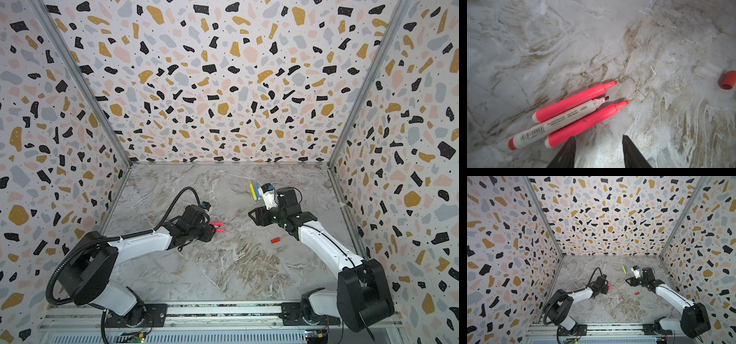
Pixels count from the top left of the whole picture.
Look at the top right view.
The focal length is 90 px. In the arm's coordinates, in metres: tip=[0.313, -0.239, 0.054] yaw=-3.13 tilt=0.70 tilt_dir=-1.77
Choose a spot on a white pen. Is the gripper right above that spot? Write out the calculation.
White pen: at (557, 123)
Spot straight below the gripper: (593, 133)
Gap right in the image ≈ -0.048 m
Gap up in the image ≈ 0.016 m
Image right, in the arm's axes = (cos(yaw), sin(yaw)) = (cos(-3.13), sin(-3.13)) = (-1.000, -0.012)
Image up, in the arm's axes = (-sin(yaw), cos(yaw)) = (0.012, -1.000)
Move = gap right × image right + gap up × image up = -0.048 × (-1.000, -0.012) + 0.016 × (0.012, -1.000) = (0.048, -0.015) m
Goal = tip + move = (0.313, -0.239) + (0.048, -0.015) = (0.361, -0.254) m
Length of the move = √(0.048² + (-0.015)²) = 0.050 m
Lined up (within 0.02 m)? 0.050 ≥ 0.02, so no
